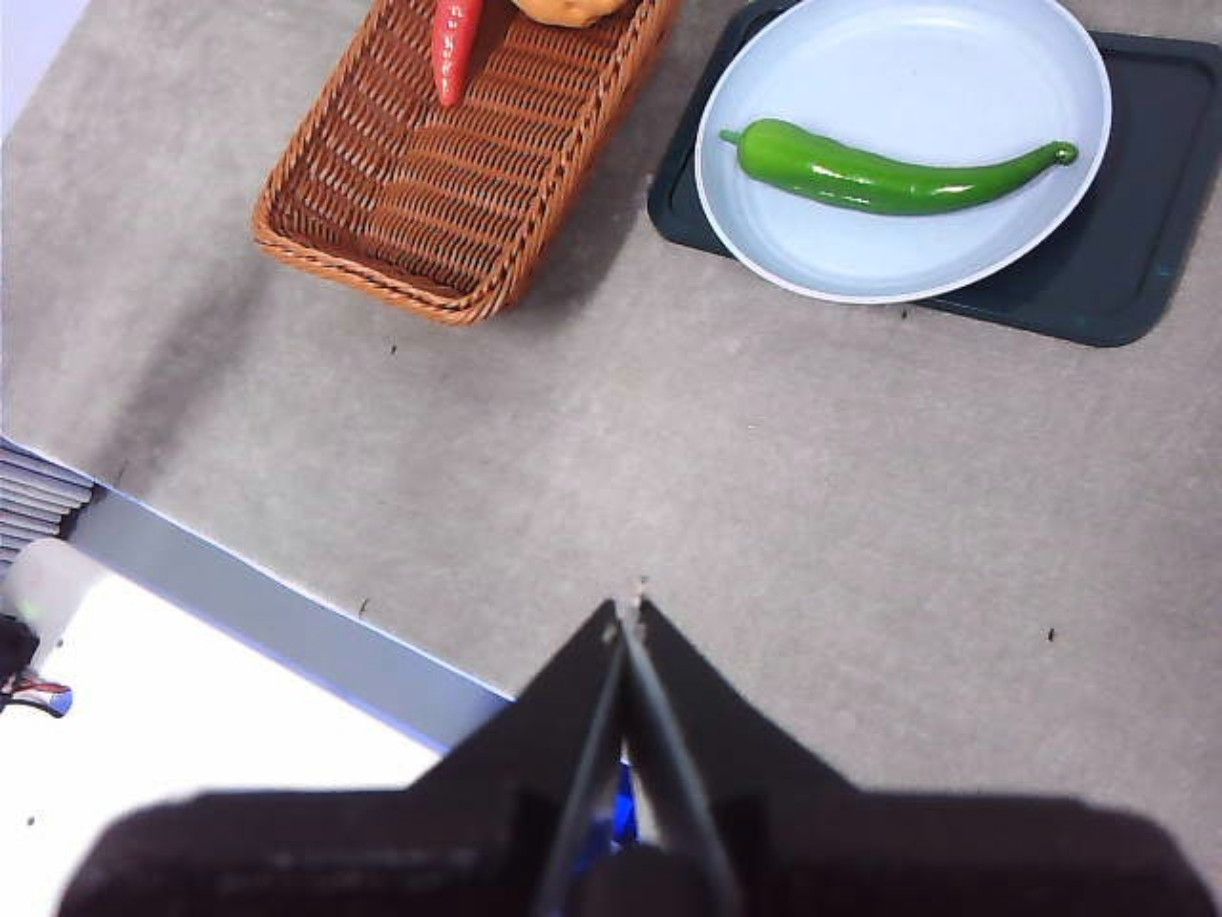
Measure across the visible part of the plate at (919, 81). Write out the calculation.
True span ≈ 19.6 cm
Edges: (697, 151), (1104, 151)
Span in pixels = 1104 − 697 = 407 px
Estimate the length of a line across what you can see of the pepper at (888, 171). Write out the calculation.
True span ≈ 14.2 cm
Edges: (737, 159), (1027, 182)
Span in pixels = √((1027 − 737)² + (182 − 159)²) = 291 px
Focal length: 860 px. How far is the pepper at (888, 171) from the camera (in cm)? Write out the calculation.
Distance from the camera = focal length × true span / span in pixels = 860 × 14.2 / 291 = 42.0 cm
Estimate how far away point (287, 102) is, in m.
0.639
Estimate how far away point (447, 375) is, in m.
0.517
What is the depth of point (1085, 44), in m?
0.413
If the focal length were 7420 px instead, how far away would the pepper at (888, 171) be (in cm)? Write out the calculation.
Distance from the camera = focal length × true span / span in pixels = 7420 × 14.2 / 291 = 362.1 cm
